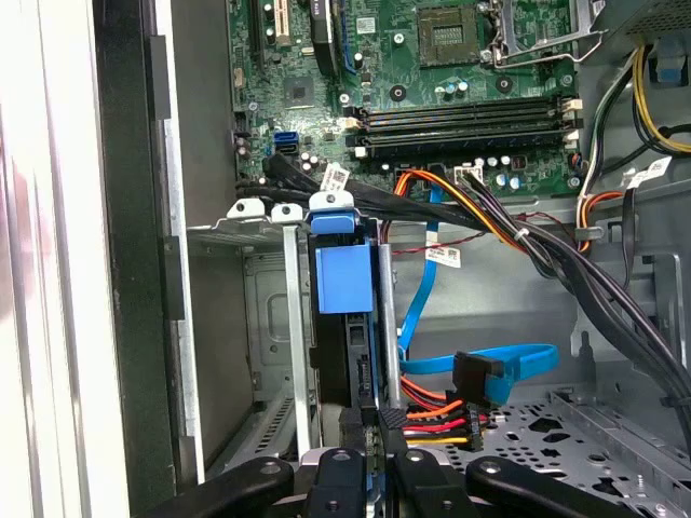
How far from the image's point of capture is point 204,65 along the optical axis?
25.2 centimetres

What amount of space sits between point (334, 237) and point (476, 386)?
88 mm

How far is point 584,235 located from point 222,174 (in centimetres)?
23.7

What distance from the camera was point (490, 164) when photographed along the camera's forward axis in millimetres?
293

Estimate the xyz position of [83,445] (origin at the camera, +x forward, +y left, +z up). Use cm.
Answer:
(34.1, 20.9, -14.6)

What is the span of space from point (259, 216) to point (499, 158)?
7.86 inches

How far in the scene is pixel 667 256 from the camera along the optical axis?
0.729ft

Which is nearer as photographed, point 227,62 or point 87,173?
point 227,62

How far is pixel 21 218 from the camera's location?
0.343m

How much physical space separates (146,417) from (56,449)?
0.857 feet

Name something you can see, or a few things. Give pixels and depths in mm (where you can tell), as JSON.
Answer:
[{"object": "blue data cable", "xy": [518, 363]}, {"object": "disk", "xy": [344, 282], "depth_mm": 168}]

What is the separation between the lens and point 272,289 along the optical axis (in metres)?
0.326

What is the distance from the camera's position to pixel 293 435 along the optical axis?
9.33 inches

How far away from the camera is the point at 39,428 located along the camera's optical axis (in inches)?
13.50

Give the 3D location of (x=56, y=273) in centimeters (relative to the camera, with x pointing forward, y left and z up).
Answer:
(34.2, 23.1, -0.8)

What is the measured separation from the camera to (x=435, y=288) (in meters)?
0.324

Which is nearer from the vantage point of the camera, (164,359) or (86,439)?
(164,359)

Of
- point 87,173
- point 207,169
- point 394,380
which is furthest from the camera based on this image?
point 87,173
